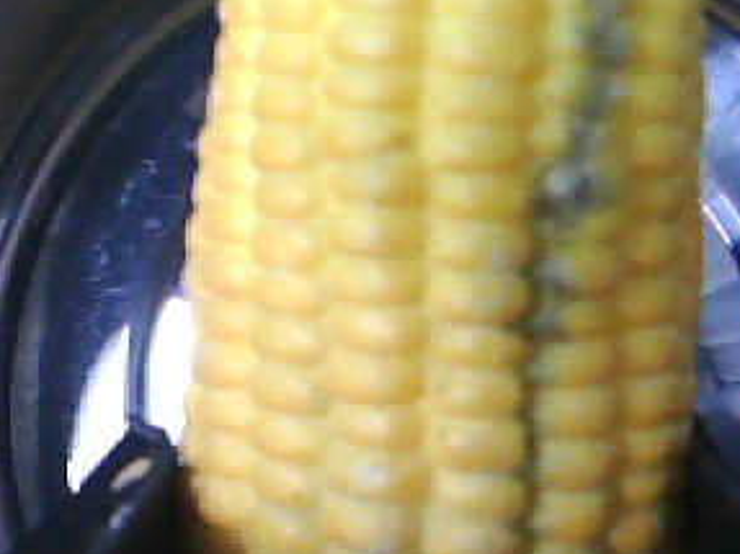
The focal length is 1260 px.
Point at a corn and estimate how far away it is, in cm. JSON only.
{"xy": [442, 243], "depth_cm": 9.6}
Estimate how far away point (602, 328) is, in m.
0.099
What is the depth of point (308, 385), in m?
0.098
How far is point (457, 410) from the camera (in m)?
0.096
